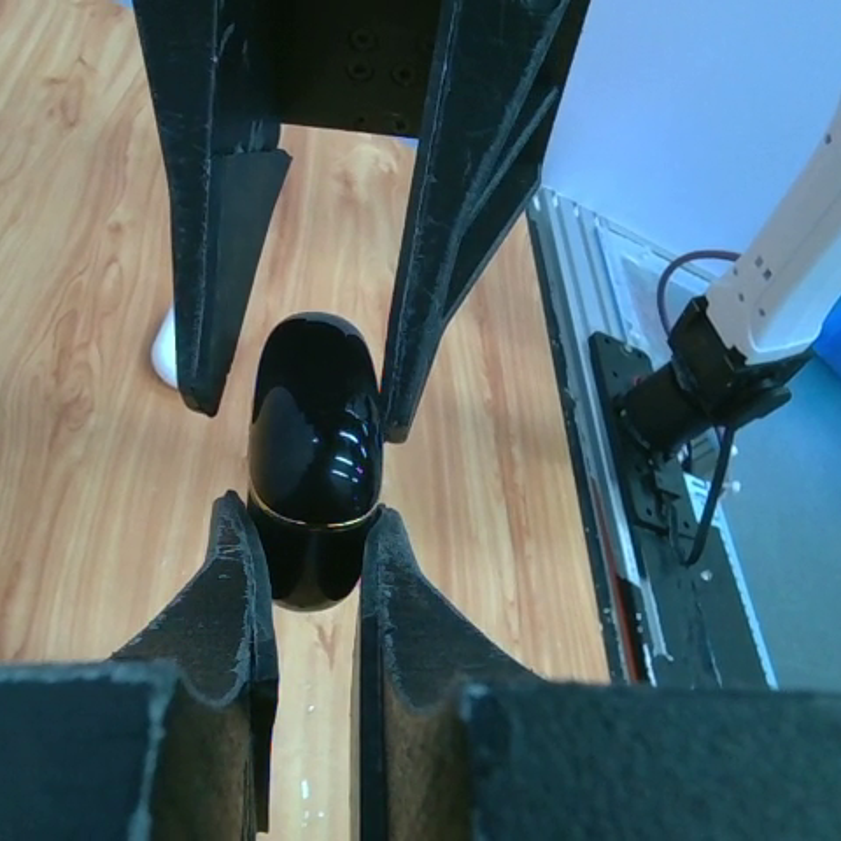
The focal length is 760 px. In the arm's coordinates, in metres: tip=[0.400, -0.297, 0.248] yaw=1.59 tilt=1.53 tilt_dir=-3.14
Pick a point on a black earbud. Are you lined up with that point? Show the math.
Black earbud: pixel (318, 419)
Where the gripper would land if it went straight down: (321, 516)
Gap right in the picture ≈ -0.011 m
Gap up in the picture ≈ 0.003 m
Picture right, in the arm's axes = (cos(yaw), sin(yaw)) = (cos(1.59), sin(1.59)) = (-0.019, 1.000)
Picture up, in the arm's axes = (-sin(yaw), cos(yaw)) = (-1.000, -0.019)
Move = gap right × picture right + gap up × picture up = -0.011 × (-0.019, 1.000) + 0.003 × (-1.000, -0.019) = (-0.003, -0.011) m
Target = tip + move = (0.400, -0.297) + (-0.003, -0.011) = (0.397, -0.308) m
Distance to move = √((-0.003)² + (-0.011)²) = 0.011 m
Lined up (within 0.02 m)? 0.011 < 0.02, so yes
